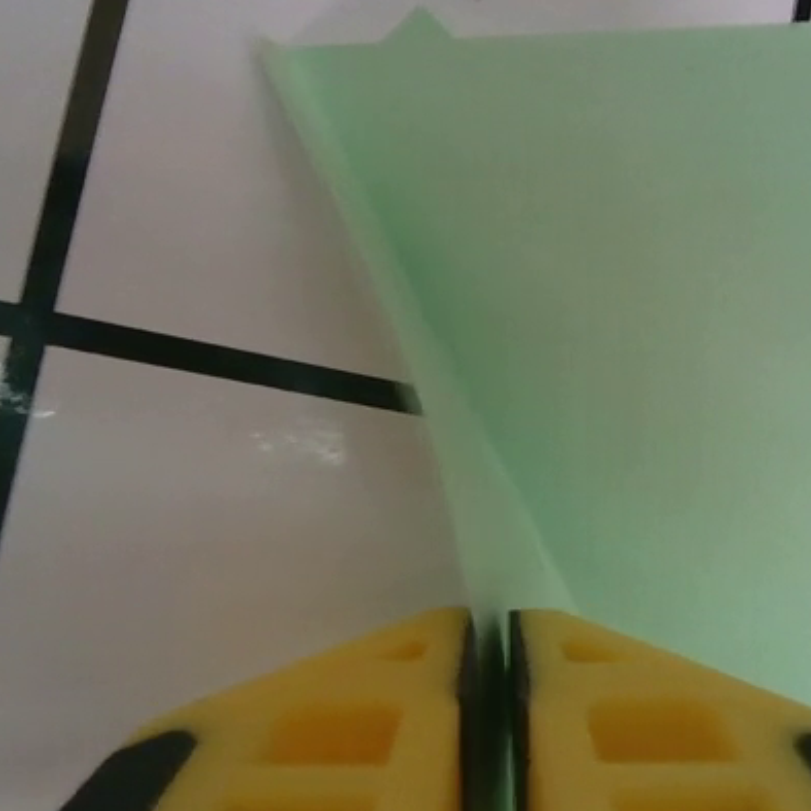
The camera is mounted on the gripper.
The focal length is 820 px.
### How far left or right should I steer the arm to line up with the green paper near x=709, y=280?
right 3.3cm

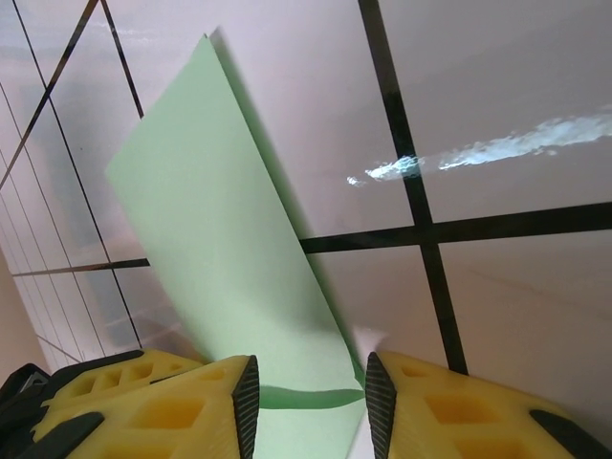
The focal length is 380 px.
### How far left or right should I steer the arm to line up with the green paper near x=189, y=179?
left 4.2cm

